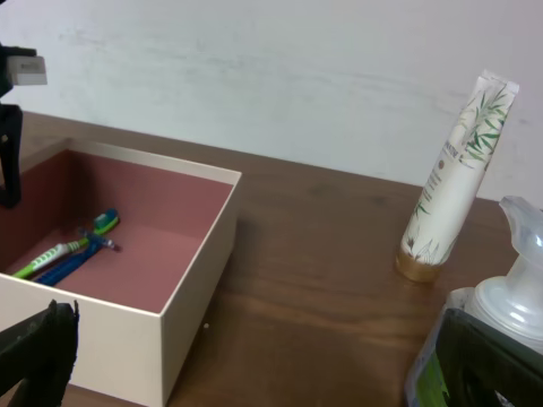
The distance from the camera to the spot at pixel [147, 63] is 56.8 cm.
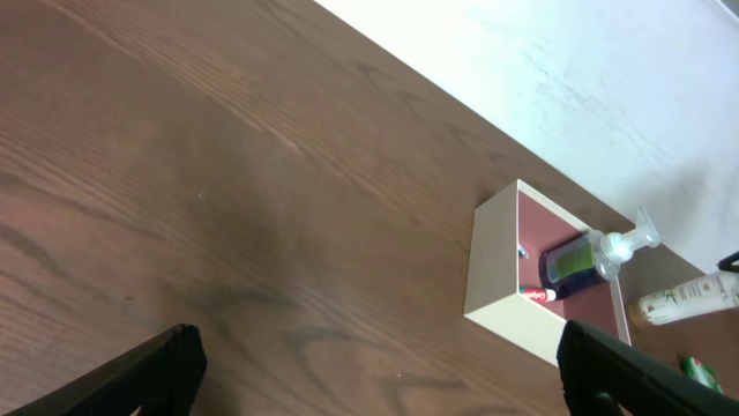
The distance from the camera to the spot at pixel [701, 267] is 89.3 cm.
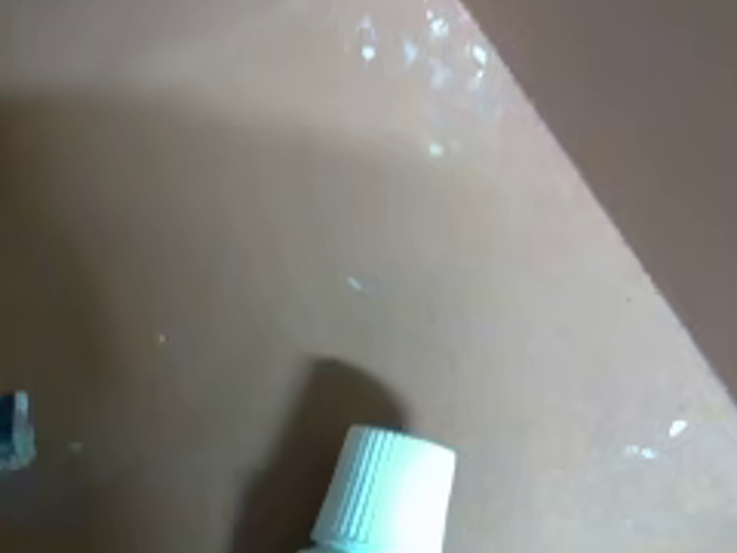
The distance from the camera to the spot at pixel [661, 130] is 14.3 cm.
